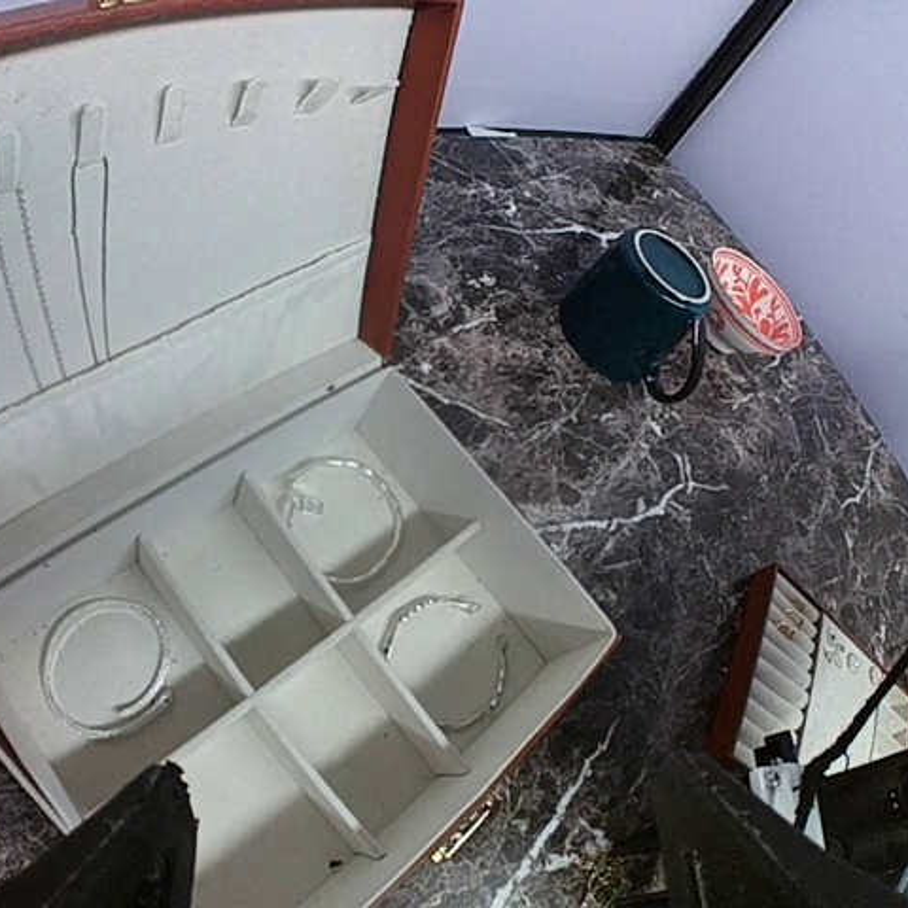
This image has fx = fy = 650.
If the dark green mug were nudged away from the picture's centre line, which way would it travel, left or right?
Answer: Right
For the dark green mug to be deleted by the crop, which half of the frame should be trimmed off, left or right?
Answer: Right
